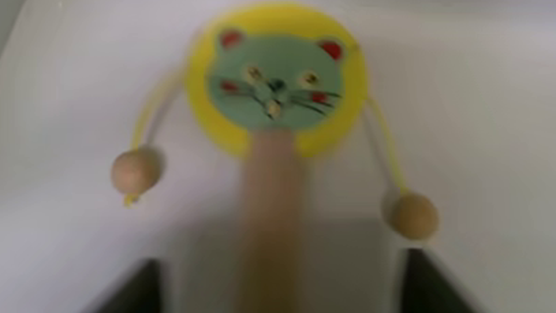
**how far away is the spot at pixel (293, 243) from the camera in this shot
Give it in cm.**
13 cm.

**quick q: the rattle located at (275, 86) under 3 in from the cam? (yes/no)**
No.

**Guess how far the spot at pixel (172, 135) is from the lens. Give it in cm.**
14 cm.

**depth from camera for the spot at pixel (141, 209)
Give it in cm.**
13 cm.

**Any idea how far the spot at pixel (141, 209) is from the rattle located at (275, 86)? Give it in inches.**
2 in.

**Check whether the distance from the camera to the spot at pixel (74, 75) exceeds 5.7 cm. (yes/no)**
Yes.

